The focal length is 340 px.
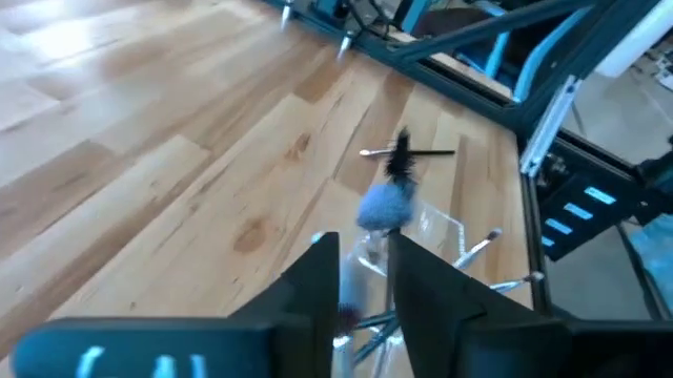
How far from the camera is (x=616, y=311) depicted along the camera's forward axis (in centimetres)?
181.3

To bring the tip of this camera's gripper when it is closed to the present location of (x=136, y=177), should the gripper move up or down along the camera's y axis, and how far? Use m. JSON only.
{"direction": "up", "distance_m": 0.031}

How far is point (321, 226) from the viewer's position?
0.963ft

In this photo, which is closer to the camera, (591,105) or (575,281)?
(575,281)

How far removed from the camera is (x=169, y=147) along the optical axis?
0.29m

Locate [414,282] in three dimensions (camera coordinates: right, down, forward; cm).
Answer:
(1.8, 2.1, 8.1)

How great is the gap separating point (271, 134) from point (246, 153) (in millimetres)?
42

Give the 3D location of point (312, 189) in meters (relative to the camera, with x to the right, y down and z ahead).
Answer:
(-0.025, -0.003, 0.318)

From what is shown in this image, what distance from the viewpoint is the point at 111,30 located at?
0.37 meters

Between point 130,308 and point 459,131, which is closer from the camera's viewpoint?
point 130,308

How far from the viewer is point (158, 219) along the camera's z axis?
0.24 m

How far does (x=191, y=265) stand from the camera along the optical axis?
232 mm

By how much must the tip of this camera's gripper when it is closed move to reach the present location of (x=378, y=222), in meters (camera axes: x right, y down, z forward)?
(0.007, -0.006, 0.037)

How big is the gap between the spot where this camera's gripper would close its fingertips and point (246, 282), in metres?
0.15

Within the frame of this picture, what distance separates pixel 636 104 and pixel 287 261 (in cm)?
528.1

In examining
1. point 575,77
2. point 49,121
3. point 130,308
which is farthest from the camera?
point 575,77

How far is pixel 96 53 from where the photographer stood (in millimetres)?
334

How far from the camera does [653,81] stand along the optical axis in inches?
189.67

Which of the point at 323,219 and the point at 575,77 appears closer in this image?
the point at 323,219

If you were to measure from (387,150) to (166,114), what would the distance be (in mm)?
233

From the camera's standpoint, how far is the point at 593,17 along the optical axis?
450 millimetres

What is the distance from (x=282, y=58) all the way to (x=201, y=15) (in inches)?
4.90

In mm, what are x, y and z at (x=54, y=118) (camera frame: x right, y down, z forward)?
(-227, -60, 268)

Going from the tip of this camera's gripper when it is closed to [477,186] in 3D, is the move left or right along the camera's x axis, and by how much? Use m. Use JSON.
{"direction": "right", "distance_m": 0.163}

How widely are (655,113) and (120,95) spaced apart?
5.34 m

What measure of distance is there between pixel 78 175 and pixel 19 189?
3.3 cm

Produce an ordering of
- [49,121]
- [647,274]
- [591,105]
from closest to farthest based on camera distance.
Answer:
[49,121] → [647,274] → [591,105]
